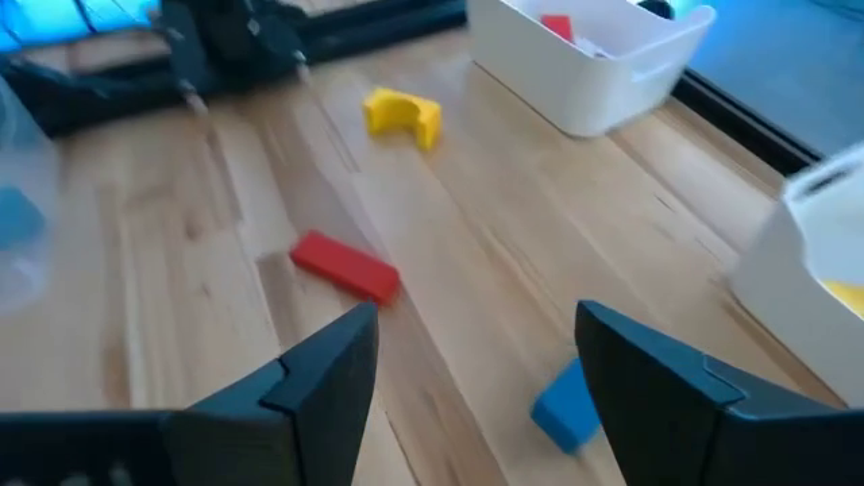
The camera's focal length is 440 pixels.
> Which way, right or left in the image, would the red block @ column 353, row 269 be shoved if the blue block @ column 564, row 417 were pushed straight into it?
left
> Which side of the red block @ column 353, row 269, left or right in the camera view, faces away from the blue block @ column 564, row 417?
left
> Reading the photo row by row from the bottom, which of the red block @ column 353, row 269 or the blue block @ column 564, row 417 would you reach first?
the blue block
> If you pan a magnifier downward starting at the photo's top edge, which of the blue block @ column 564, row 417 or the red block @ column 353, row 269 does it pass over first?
the red block
